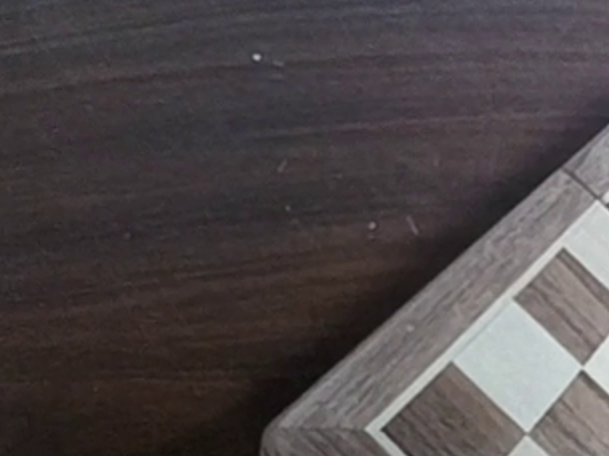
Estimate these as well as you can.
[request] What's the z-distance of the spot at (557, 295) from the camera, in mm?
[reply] 201 mm
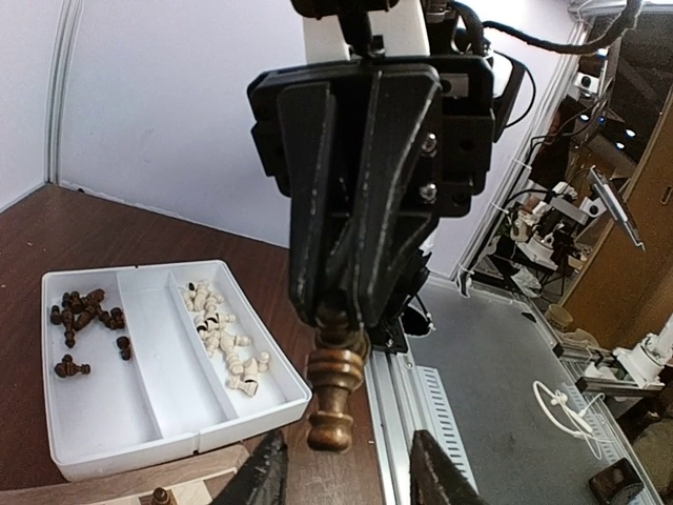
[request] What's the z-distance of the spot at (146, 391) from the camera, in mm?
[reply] 301 mm
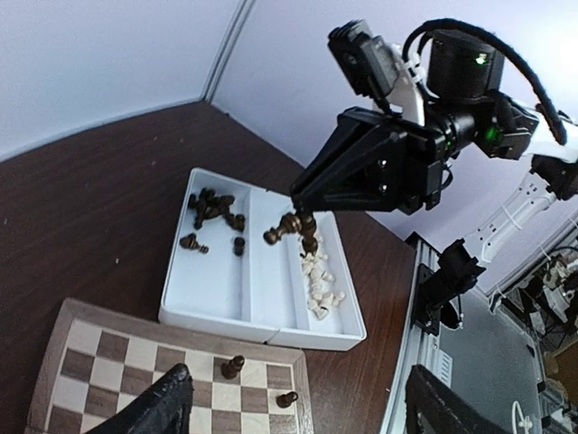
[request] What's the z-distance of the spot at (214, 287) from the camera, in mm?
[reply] 386 mm
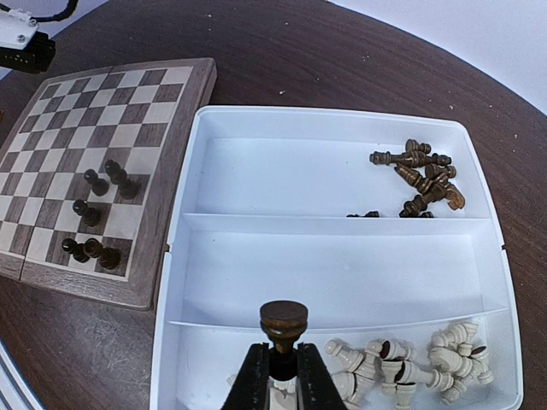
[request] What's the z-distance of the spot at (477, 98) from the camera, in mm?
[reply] 339 mm
